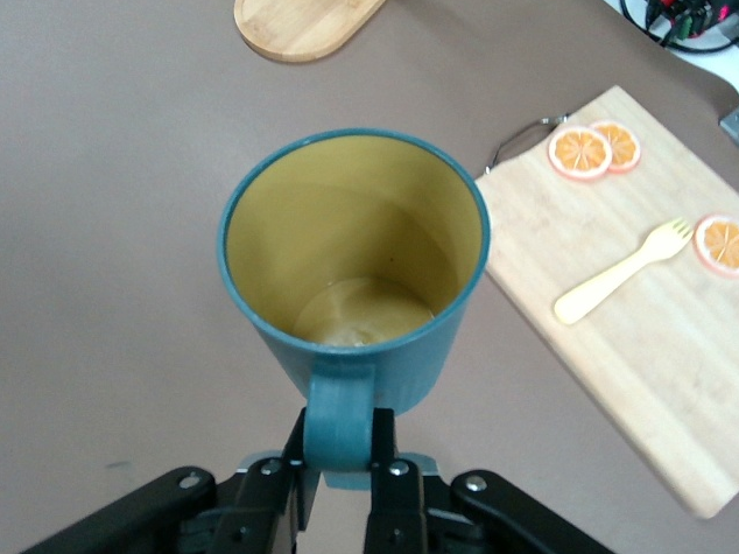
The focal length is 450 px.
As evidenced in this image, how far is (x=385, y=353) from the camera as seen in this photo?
121 millimetres

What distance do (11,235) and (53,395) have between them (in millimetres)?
165

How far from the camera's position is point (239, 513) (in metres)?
0.093

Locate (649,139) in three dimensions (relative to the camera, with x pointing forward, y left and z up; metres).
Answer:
(0.444, -0.279, 0.137)

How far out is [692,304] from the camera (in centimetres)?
39.0

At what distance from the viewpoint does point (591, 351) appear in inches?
14.87

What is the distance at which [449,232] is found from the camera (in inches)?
6.33

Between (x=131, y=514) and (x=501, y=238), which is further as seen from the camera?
(x=501, y=238)

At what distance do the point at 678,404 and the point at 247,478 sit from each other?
384 millimetres

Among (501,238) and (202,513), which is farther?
(501,238)

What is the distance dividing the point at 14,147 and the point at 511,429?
55.2 centimetres

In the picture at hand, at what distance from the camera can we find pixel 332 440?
121mm

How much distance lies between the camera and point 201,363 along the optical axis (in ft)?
1.287

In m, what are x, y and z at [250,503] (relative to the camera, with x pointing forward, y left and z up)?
(0.100, 0.027, -0.051)

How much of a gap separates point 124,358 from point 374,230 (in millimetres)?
313

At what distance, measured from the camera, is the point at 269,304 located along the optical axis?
170mm

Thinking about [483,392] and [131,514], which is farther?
[483,392]
